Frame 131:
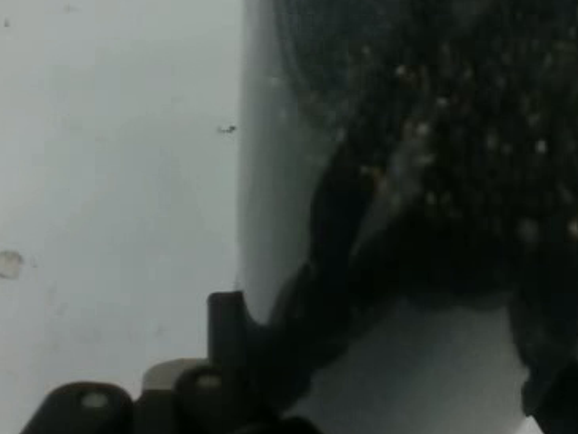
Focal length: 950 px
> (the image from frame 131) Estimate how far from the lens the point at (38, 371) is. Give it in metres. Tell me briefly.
About 0.351 m from the camera.
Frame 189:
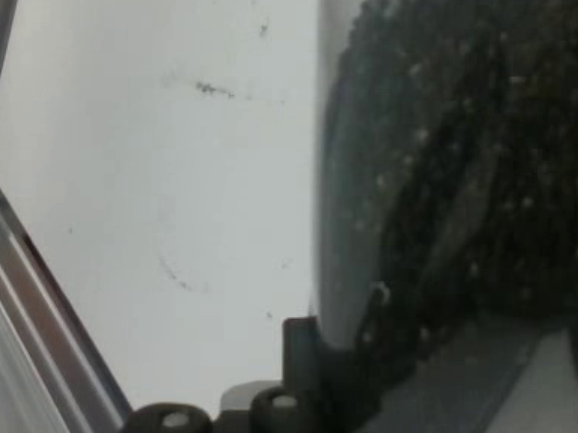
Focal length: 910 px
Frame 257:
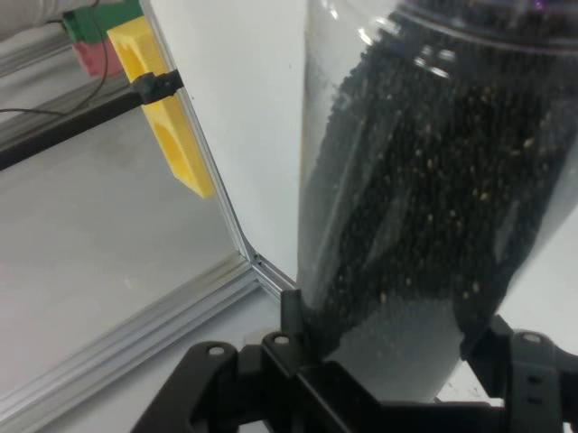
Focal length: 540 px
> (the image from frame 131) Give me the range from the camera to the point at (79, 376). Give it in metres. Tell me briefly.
Roughly 0.347 m from the viewpoint.
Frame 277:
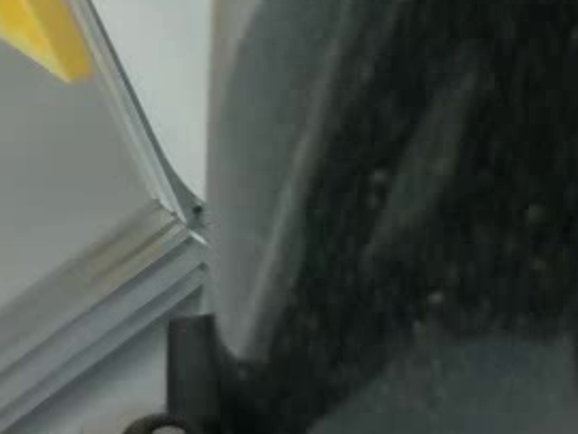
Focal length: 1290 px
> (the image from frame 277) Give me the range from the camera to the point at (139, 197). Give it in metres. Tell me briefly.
Depth: 1.007 m.
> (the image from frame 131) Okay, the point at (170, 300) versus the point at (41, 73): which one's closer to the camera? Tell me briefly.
It looks like the point at (170, 300) is nearer.
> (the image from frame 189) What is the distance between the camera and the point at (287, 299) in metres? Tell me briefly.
I'd say 0.465 m.
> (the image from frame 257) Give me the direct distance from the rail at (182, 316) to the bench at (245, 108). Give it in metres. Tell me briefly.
It comes to 0.468 m.
